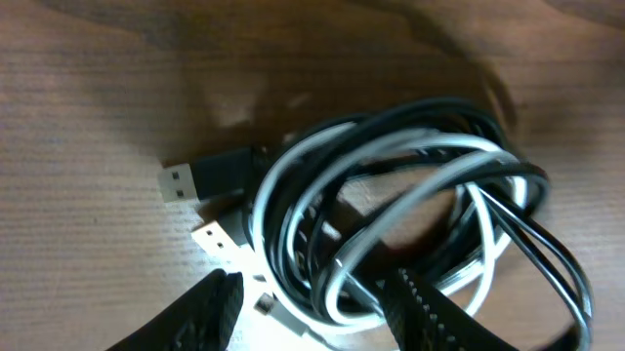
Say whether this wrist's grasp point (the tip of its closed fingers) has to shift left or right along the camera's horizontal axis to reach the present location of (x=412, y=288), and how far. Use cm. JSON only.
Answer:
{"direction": "right", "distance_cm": 2.6}

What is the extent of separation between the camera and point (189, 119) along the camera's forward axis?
0.103 metres

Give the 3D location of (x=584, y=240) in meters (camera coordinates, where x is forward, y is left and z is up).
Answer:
(0.150, -0.129, -0.031)

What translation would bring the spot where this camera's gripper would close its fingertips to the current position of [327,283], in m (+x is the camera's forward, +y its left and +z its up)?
(0.001, -0.005, 0.001)

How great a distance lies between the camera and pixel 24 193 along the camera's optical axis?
105mm

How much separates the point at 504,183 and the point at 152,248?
0.129 metres

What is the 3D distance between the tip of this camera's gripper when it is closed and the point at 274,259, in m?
0.014

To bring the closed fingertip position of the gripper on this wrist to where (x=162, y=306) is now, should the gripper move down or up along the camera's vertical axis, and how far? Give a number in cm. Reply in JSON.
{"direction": "down", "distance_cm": 2.1}

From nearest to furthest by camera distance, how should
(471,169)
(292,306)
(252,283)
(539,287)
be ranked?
(471,169), (292,306), (252,283), (539,287)

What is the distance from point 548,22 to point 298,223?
0.107 m

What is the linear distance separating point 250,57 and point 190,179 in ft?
0.144

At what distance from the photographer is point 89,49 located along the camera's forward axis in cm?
9.1

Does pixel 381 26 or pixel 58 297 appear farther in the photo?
pixel 58 297

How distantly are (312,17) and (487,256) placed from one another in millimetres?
106

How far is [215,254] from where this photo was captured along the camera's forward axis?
0.120 m

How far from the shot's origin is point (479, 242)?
0.126 meters

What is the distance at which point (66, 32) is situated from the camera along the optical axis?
0.290 ft

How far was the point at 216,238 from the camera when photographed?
4.39 inches

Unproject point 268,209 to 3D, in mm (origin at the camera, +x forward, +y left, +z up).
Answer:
(97, 14, -10)

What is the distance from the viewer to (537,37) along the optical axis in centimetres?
10.7

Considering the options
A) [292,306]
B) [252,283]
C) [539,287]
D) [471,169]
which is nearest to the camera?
[471,169]

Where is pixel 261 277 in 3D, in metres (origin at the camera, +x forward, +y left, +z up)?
(0.131, 0.022, -0.042)

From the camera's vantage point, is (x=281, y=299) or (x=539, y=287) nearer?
(x=281, y=299)

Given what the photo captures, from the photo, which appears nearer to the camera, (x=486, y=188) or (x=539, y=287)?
(x=486, y=188)

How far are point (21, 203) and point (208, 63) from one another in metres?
0.080

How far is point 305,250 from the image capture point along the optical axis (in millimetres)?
105

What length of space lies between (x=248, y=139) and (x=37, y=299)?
10.6cm
